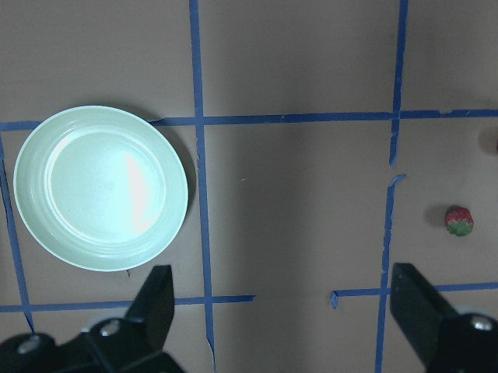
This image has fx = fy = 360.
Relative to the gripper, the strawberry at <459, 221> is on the right.
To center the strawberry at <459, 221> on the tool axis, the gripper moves 0.236 metres to the right and 0.066 metres down.
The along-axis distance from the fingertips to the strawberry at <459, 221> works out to 0.289 metres.
